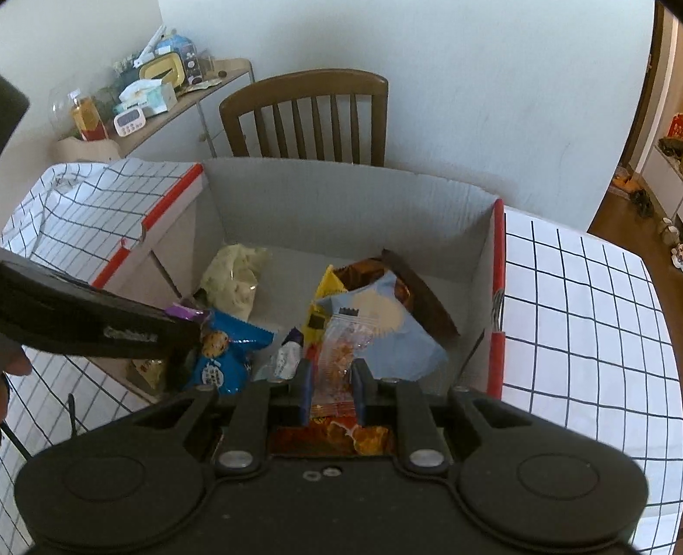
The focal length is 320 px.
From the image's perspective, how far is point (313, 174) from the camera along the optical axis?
27.0 centimetres

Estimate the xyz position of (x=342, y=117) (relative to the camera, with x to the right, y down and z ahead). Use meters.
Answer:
(0.005, -0.466, 0.862)

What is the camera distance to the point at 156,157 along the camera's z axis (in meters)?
0.656

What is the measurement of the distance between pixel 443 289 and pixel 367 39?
0.863 m

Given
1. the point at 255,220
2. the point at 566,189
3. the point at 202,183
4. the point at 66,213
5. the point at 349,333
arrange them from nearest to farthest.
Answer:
the point at 349,333 < the point at 202,183 < the point at 255,220 < the point at 66,213 < the point at 566,189

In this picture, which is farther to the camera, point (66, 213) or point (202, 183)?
point (66, 213)

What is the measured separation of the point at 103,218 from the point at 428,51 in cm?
91.9

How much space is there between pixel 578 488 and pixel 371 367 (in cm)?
14.3

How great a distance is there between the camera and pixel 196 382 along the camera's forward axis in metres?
0.221

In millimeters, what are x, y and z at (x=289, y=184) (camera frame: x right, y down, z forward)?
(-47, -85, 284)

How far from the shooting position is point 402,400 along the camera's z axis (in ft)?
0.270

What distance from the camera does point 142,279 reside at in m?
0.242

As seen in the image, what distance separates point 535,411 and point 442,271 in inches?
6.19

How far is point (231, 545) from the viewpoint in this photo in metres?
0.033

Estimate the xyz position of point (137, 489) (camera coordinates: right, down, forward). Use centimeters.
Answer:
(-3.6, 3.7, 3.9)

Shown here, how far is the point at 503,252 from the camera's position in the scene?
18.9 centimetres

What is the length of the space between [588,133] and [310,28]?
93.4 centimetres

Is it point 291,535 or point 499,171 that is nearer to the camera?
point 291,535

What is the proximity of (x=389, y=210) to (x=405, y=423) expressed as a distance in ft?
0.734

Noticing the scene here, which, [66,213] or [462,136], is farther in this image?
[462,136]

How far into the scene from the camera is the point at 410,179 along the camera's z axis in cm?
24.4

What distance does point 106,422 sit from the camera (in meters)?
0.226

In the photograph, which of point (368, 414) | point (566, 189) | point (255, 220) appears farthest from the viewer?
point (566, 189)
